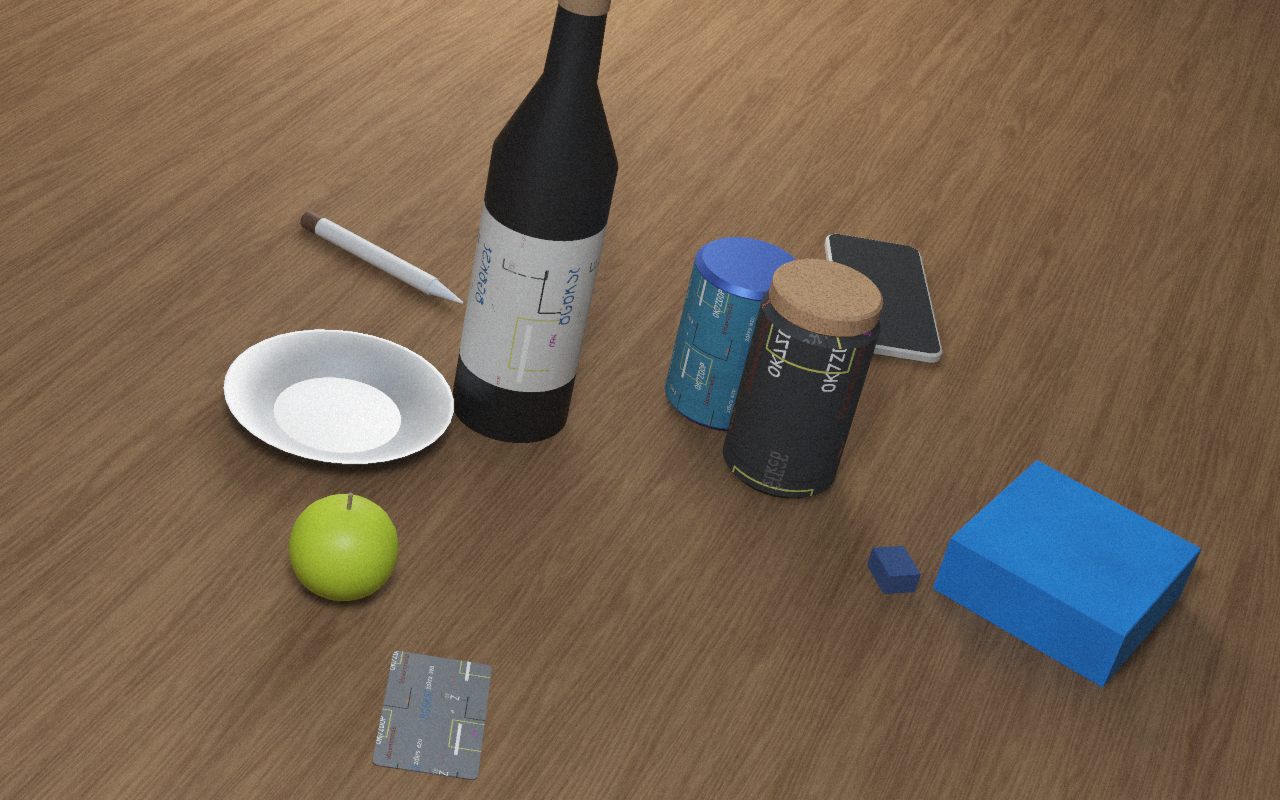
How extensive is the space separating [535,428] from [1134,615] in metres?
0.38

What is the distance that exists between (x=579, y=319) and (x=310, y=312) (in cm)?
21.6

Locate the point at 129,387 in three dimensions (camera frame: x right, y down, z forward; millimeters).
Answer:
(-316, -8, 1205)

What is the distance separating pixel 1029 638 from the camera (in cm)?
116.1

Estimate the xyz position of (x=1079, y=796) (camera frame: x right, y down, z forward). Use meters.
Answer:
(0.240, 0.217, 1.064)

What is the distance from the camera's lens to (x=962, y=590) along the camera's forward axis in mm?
1177

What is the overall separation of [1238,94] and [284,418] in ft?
3.74

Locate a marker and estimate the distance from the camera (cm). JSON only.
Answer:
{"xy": [376, 256], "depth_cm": 136.4}

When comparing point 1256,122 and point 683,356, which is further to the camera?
point 1256,122

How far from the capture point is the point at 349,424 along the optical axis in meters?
1.21

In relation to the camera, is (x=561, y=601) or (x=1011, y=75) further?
(x=1011, y=75)

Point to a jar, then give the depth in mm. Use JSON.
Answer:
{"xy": [803, 378], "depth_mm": 1179}

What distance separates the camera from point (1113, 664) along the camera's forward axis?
1134 millimetres

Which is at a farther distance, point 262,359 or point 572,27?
point 262,359

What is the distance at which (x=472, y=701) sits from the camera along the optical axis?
103.5 centimetres

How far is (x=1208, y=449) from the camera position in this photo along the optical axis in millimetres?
1381

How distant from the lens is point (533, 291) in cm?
116.8

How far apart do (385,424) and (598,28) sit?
287 millimetres

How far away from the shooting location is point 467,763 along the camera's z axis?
39.29 inches
